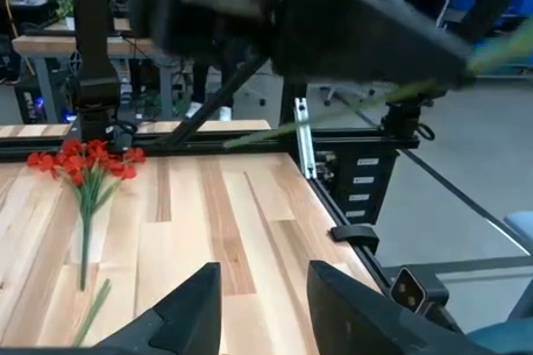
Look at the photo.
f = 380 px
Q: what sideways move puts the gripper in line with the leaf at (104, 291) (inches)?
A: left: 6
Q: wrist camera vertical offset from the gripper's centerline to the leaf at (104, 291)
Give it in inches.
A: down: 7
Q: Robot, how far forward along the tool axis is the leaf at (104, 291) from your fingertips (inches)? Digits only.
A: 10
